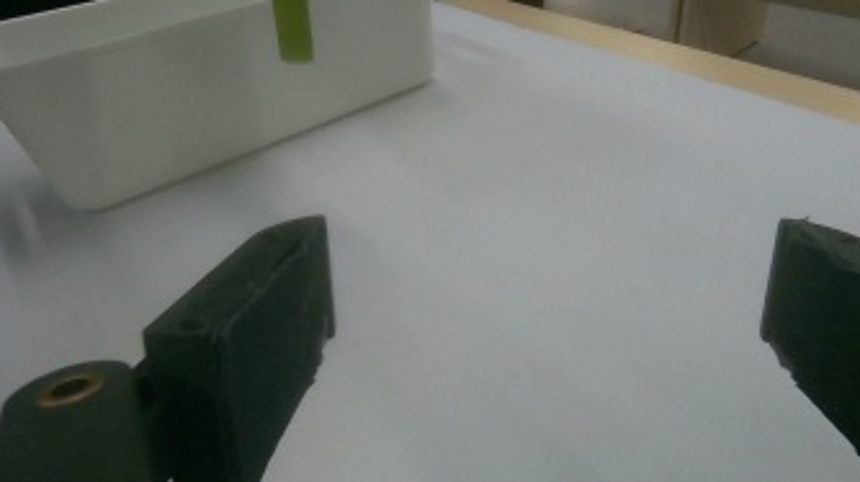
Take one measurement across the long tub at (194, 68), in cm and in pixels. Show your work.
Actual size ≈ 25.8 cm
Edges: (7, 124), (429, 30)
Size in the image = sqrt((429 - 7)^2 + (124 - 30)^2) = 432 px
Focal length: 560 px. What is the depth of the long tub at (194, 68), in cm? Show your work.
Distance from the camera = focal length * actual size / size in the image = 560 * 25.8 / 432 = 33.4 cm
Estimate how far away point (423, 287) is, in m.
0.270
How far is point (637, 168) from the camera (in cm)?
34.0
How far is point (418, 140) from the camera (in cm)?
38.1
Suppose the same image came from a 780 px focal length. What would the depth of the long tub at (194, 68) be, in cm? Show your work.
Distance from the camera = focal length * actual size / size in the image = 780 * 25.8 / 432 = 46.6 cm
